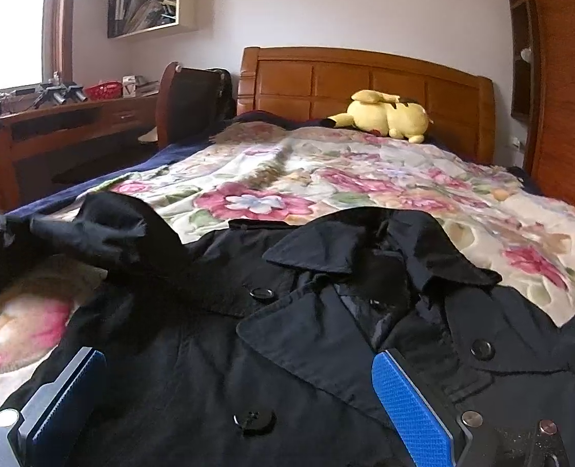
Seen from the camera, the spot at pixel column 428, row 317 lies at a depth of 0.25 m.
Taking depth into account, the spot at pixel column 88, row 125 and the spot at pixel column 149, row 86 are 0.66 m apart.
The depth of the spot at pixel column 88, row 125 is 1.13 m.
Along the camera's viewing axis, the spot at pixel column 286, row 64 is 1.57 m out.
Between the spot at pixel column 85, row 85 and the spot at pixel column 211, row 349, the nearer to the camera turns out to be the spot at pixel column 211, row 349.
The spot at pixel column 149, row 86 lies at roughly 1.65 m from the camera.
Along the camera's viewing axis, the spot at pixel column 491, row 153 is 1.46 m out.
